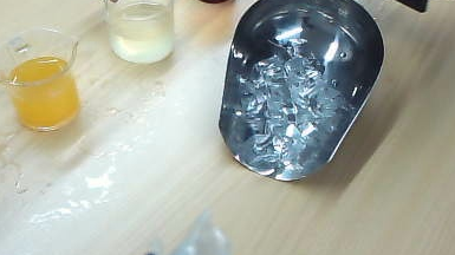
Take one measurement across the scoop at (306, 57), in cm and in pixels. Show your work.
Physical span ≈ 12.3 cm
Edge pixels: (237, 25), (371, 88)
Span in the image = √((371 - 237)² + (88 - 25)²) = 148 px
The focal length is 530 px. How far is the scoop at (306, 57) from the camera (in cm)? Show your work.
Depth = focal length × physical span / span in the image = 530 × 12.3 / 148 = 44.0 cm
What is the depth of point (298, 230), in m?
0.375
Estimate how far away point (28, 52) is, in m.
0.421
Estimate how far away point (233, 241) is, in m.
0.369
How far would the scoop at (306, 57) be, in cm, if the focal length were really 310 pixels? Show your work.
Depth = focal length × physical span / span in the image = 310 × 12.3 / 148 = 25.8 cm
